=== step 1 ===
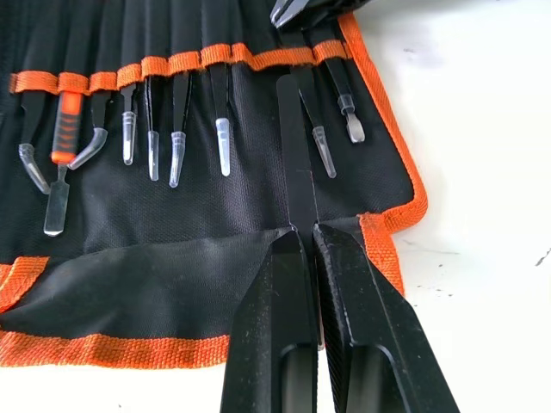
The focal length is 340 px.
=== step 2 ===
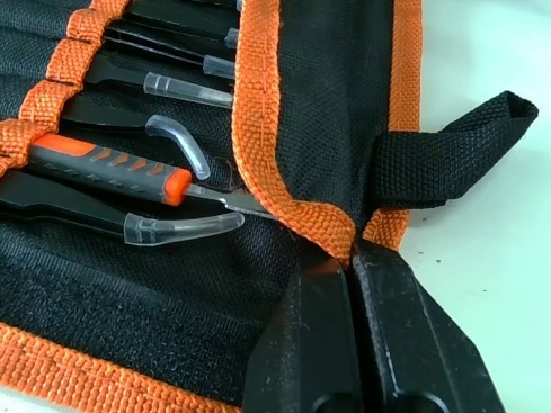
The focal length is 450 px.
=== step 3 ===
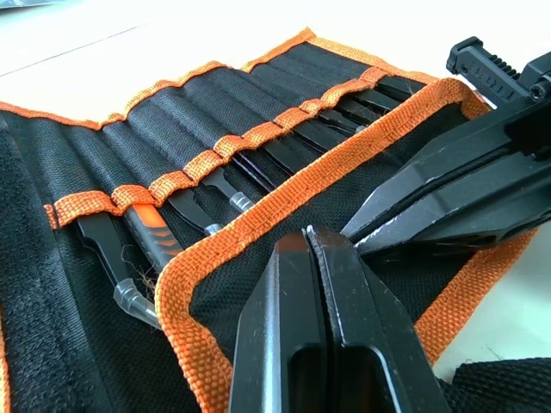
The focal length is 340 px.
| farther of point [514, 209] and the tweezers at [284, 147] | the tweezers at [284, 147] |
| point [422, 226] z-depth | 8.9 centimetres |
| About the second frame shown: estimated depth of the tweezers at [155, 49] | 12.8 centimetres |
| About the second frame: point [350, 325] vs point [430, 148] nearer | point [350, 325] |
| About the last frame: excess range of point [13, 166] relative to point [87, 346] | 4.0 centimetres |
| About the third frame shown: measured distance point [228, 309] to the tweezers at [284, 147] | 7.5 centimetres |
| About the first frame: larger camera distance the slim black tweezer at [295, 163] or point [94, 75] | point [94, 75] |
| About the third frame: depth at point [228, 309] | 8.9 centimetres |
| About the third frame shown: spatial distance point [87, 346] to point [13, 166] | 7.8 centimetres |
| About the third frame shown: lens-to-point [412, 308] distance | 9.6 centimetres |
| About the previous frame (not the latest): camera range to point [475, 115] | 11.3 centimetres |
